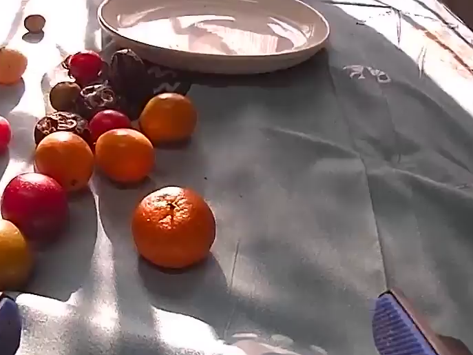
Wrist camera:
Query: Which piece, left or right, would the red apple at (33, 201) land in if the picture were sliced top to bottom at a point between the red apple and the small orange at (175, 220)?
Result: left
Query: Would pushing the small orange at (175, 220) away from the red apple send it rightward in this image?
Result: yes
